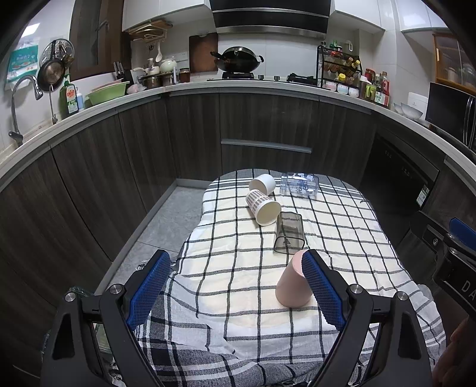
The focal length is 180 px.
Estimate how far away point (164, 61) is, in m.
1.173
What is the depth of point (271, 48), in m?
1.131
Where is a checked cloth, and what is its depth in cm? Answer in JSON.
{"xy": [217, 325], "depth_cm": 27.1}
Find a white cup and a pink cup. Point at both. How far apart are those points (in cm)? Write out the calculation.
White cup: at (265, 210), depth ≈ 45.6 cm
Pink cup: at (293, 292), depth ≈ 27.2 cm
Offset across the image ≈ 13.4 cm
Depth offset = 45.6 − 27.2 = 18.4 cm
Total distance = √(offset across the image² + depth offset²) = √(13.4² + 18.4²) = 22.8 cm
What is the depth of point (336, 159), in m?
1.070
